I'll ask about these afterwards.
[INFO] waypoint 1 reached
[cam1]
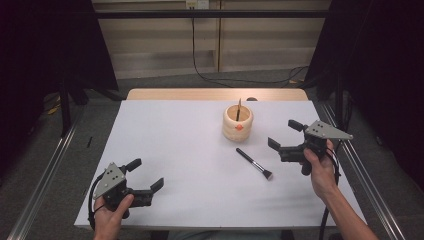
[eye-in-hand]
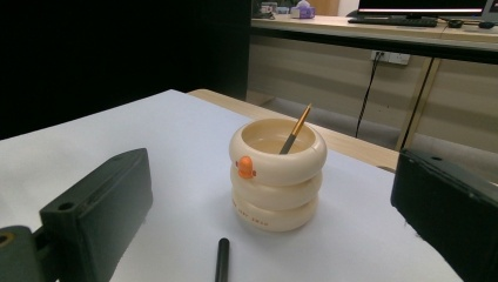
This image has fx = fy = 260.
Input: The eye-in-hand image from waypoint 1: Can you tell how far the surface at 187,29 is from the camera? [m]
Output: 1.20 m
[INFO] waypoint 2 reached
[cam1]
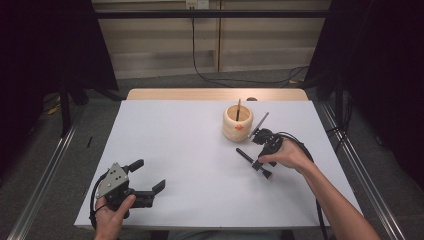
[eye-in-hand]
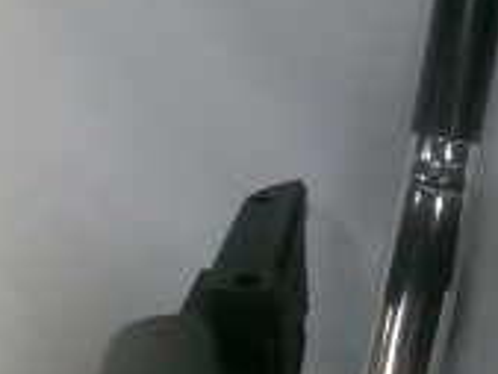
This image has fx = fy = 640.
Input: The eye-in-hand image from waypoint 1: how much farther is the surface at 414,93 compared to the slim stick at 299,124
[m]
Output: 0.97 m
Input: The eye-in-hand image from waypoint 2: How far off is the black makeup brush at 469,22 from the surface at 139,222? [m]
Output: 0.08 m
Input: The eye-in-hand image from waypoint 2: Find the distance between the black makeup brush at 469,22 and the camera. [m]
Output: 0.10 m
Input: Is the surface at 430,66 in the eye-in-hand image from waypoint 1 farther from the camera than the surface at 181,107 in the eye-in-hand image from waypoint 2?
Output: yes
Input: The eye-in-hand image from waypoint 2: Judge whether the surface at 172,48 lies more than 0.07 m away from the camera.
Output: yes
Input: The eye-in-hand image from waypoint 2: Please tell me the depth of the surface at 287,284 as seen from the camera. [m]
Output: 0.08 m
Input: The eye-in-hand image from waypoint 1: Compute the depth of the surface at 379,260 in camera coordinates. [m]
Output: 0.25 m
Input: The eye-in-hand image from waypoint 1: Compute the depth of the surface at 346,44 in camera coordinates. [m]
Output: 1.01 m
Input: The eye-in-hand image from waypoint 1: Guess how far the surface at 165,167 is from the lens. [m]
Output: 0.38 m
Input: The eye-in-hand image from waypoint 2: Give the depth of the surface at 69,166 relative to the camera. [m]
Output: 0.14 m
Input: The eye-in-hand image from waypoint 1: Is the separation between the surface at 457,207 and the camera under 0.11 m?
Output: yes
